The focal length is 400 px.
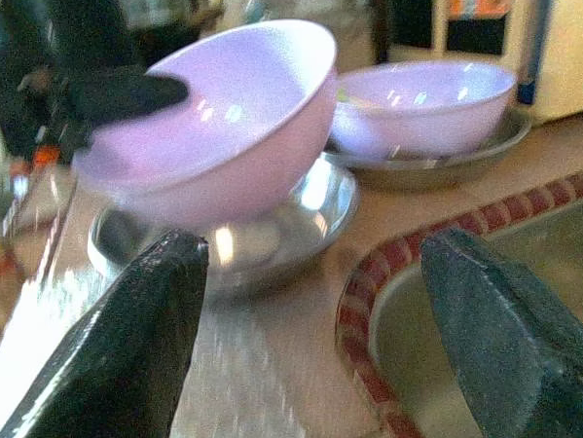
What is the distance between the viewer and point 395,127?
0.256m

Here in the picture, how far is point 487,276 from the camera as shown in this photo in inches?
2.84

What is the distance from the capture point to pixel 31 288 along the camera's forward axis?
0.248 m

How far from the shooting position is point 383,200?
278mm

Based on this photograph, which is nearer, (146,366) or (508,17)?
(146,366)

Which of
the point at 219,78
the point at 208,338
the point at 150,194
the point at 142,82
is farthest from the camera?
the point at 219,78

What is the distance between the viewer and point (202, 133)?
0.848ft

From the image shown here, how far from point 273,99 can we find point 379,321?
15.1 cm

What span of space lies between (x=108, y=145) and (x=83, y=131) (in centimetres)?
2.1

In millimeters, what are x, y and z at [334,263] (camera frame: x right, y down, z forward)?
(24, 25, 226)

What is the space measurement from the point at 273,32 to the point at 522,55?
21.2 centimetres

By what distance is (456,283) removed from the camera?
8.3 cm

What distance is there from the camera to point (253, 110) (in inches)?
10.22

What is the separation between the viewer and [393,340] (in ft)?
0.707

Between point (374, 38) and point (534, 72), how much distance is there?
0.176 metres

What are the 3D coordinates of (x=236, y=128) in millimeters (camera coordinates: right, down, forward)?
(-37, -61, 261)

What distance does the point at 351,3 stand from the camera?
1.299 ft

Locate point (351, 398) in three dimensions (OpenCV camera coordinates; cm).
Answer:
(2.3, 7.0, 15.2)

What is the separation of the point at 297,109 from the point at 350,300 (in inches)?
3.95

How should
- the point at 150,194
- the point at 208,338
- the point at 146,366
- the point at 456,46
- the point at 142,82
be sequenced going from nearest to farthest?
the point at 146,366
the point at 150,194
the point at 208,338
the point at 142,82
the point at 456,46

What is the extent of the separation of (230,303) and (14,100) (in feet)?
0.505

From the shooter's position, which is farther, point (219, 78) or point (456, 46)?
point (456, 46)

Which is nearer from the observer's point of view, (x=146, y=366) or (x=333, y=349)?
(x=146, y=366)
